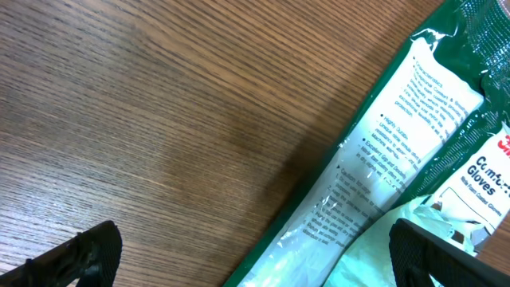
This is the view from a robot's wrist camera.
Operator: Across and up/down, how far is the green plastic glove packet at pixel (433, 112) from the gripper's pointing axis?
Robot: You'd move 9.7 centimeters right and 2.6 centimeters up.
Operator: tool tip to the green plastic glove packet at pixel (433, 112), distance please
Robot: Something like 11.9 centimeters.
